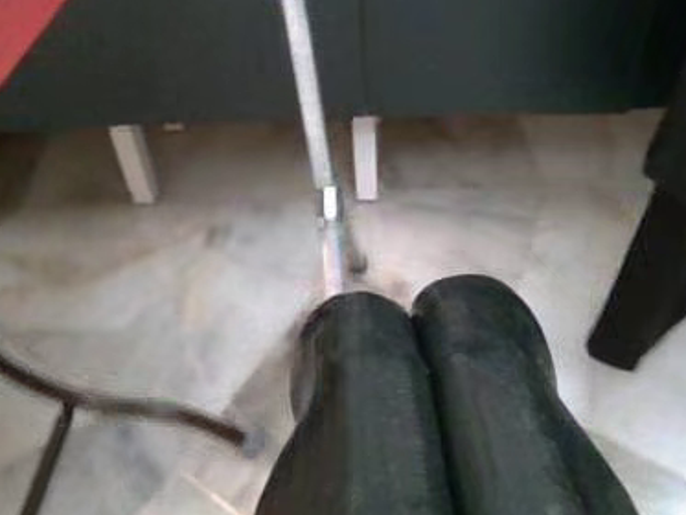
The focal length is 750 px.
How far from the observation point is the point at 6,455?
89.8 cm

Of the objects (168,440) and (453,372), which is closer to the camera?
(453,372)

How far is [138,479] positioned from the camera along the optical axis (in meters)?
0.881

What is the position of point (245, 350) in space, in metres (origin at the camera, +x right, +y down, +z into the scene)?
(-0.136, 0.129, 1.033)

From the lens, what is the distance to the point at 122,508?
0.852 m

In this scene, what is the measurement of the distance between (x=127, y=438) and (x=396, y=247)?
50.5 cm

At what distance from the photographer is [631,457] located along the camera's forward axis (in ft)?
2.888

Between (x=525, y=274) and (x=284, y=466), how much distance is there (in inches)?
43.10

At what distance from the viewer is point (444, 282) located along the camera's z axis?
0.097 metres

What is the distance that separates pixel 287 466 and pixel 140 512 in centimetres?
85.3

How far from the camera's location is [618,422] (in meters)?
0.917

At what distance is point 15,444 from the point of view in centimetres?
91.3

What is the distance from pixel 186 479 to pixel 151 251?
1.460 ft

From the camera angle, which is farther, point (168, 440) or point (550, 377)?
point (168, 440)

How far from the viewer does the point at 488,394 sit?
7.0cm

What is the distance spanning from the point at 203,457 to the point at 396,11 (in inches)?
23.45

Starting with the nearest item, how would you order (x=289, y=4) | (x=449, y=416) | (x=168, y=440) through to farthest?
(x=449, y=416), (x=289, y=4), (x=168, y=440)

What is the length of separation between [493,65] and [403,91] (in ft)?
0.398

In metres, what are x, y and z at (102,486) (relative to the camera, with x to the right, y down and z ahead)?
(-0.286, 0.271, 0.876)

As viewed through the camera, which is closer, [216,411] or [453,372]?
[453,372]

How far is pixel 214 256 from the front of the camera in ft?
3.906

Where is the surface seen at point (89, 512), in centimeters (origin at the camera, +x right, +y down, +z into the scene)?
(-29.2, 29.3, 84.9)

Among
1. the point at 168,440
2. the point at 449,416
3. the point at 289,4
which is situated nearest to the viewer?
the point at 449,416
